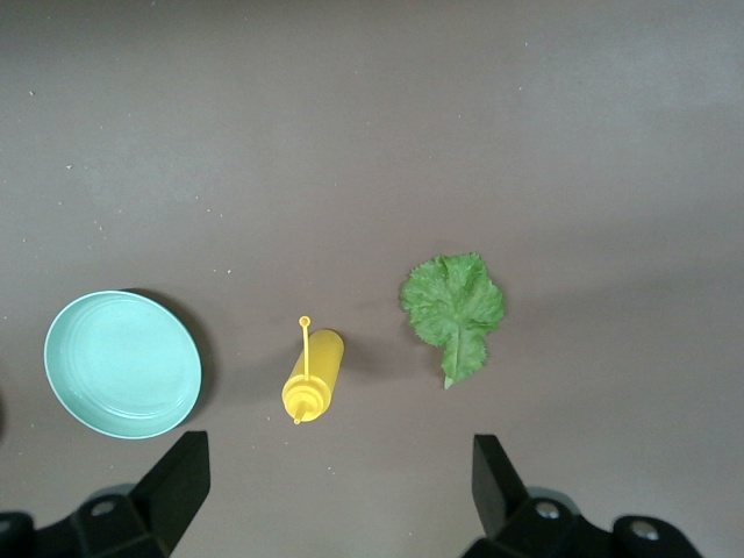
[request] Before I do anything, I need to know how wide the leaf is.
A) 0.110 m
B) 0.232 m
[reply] A) 0.110 m
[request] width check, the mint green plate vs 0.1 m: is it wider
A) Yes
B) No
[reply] A) Yes
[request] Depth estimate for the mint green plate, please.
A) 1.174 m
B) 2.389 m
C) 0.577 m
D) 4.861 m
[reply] C) 0.577 m
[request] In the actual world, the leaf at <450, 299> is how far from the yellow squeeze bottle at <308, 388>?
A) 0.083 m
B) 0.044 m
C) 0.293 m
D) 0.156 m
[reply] C) 0.293 m
